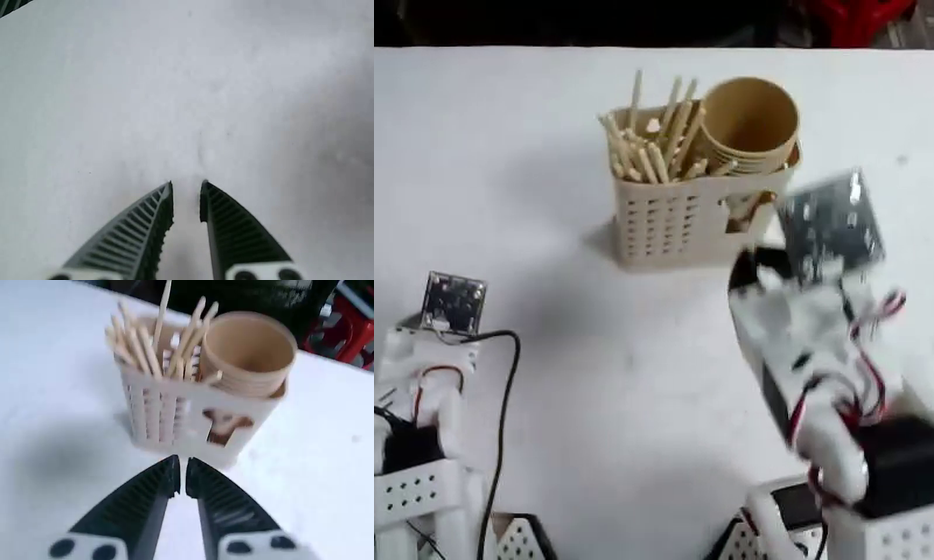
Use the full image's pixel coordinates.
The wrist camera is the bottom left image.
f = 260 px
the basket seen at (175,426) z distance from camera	28 centimetres.
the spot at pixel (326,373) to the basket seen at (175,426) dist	33 centimetres.
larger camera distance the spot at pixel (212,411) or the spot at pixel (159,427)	The spot at pixel (159,427).
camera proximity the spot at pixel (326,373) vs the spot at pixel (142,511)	The spot at pixel (142,511).
